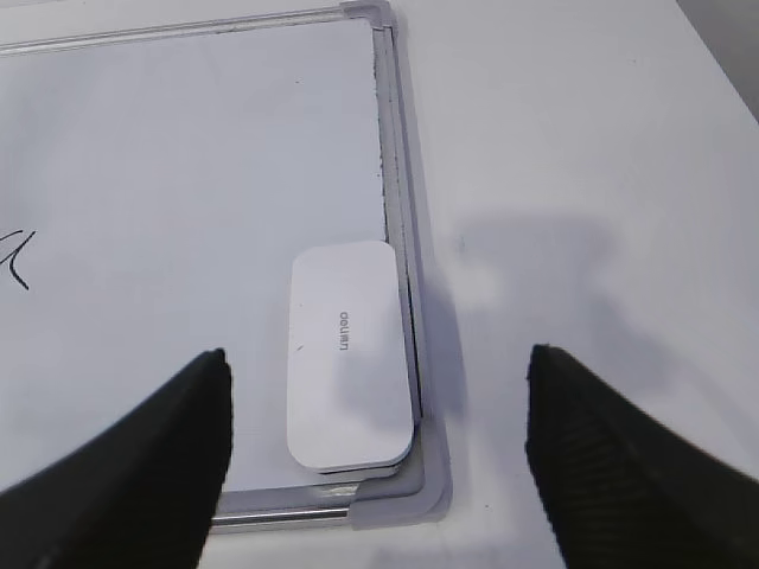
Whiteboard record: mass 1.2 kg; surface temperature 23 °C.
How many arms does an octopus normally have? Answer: An octopus normally has eight arms.
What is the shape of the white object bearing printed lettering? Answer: It is a rectangle with rounded corners.
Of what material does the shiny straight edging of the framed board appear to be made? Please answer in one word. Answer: Metal
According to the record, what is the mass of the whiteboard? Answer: The mass of the whiteboard is 1.2 kg.
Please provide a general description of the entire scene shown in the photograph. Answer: A whiteboard with a metallic frame and grey corner pieces lies on a pale surface, and a white rectangular object with lettering on it rests near one of its corners. A short black mark is visible at the left side of the board. Two dark, blurred gripper fingers extend into the view from the lower part of the image.
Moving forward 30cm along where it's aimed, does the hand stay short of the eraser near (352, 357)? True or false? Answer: False.
